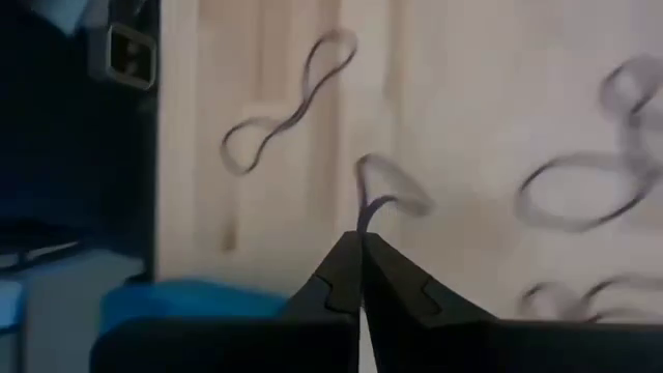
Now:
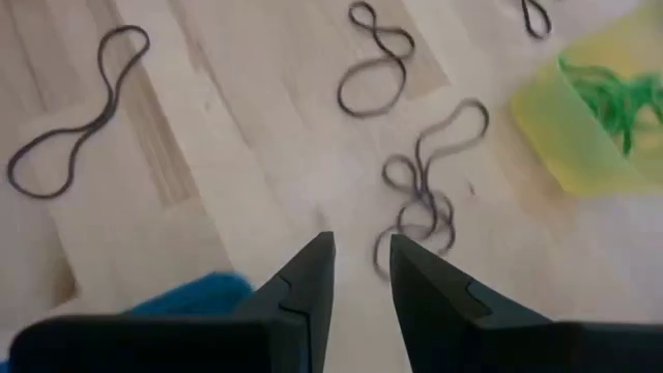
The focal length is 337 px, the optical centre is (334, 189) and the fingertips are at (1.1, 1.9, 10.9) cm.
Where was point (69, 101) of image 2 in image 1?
[274, 96]
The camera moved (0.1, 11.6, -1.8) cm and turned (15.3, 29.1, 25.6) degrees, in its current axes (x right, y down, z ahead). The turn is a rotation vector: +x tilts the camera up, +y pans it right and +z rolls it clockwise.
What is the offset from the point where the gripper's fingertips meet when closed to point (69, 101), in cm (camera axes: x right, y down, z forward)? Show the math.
Match in image 1: (274, 96)
Lens distortion: small
With the camera's turn undone = (274, 96) rotated by (-15.3, -29.1, -25.6) degrees = (44, 263)
Parallax in y = 263 - 101 = 162 px
Pixels from centre = 263 - 189 = 74 px
Depth = (focal length * move down - pixels from centre * move ahead) / parallax = (337 * 11.6 - 74 * (-1.8)) / 162 = (3909.2 - (-133.2)) / 162 = 4042.4 / 162 = 25.0 cm
Right of the camera ≈ -19.9 cm
Down from the camera ≈ -6.6 cm
From the fingertips = (right, down, depth) - fingertips = (-19.9, -6.6, 25.0) - (1.1, 1.9, 10.9) = (-21.0, -8.5, 14.1) cm
Between the fingers? no
